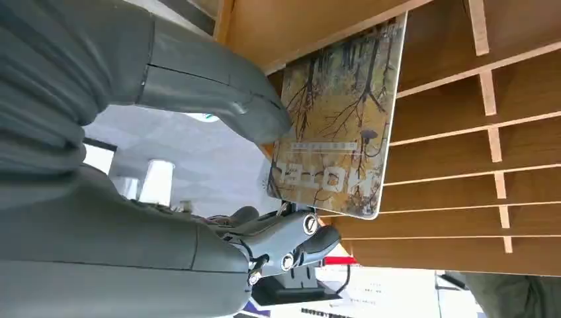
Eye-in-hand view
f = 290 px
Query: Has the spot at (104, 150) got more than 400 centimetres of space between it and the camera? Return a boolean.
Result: false
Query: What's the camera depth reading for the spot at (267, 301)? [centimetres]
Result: around 105 centimetres
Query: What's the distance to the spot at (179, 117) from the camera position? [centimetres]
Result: around 192 centimetres
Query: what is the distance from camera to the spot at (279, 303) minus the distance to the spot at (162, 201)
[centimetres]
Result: around -163 centimetres
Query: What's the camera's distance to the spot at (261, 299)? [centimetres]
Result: around 105 centimetres
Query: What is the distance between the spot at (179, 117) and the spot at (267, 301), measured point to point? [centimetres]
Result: around 134 centimetres
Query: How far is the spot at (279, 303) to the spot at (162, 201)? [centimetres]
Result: around 198 centimetres
